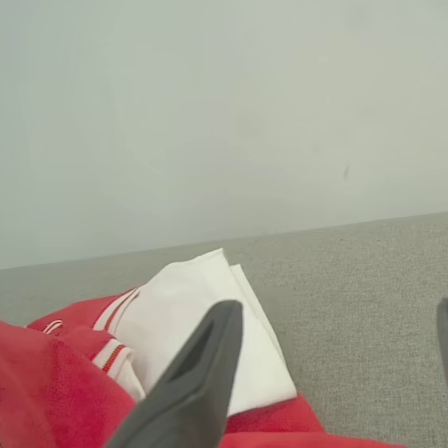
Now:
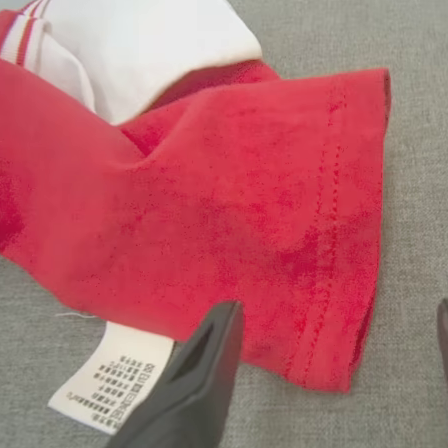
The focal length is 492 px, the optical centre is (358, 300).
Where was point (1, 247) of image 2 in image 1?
out of view
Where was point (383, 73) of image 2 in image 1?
[400, 443]
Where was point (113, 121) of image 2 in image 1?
hidden
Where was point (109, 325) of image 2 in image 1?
out of view
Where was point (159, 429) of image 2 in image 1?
on the gripper
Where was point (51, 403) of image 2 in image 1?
out of view
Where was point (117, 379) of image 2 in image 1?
out of view
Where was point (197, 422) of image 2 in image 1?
on the gripper
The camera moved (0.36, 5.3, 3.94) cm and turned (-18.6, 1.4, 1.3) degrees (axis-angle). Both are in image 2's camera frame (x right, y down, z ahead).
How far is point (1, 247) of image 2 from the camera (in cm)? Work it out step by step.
In image 1: out of view, so can't triangulate
Estimated depth ≈ 15.8 cm
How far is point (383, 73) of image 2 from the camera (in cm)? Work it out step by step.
In image 1: (400, 443)
Lens distortion: small
With the camera's turn undone = (400, 443) rotated by (18.6, -1.4, -1.3) degrees = (388, 279)
Parallax in y = 279 - 73 = 206 px
Pixels from centre = 279 - 300 = -21 px
Depth = (focal length · move down - pixels from centre · move ahead) / parallax = (492 · 5.3 - (-21) · 3.94) / 206 = (2607.6 - (-82.74)) / 206 = 2690.34 / 206 = 13.1 cm
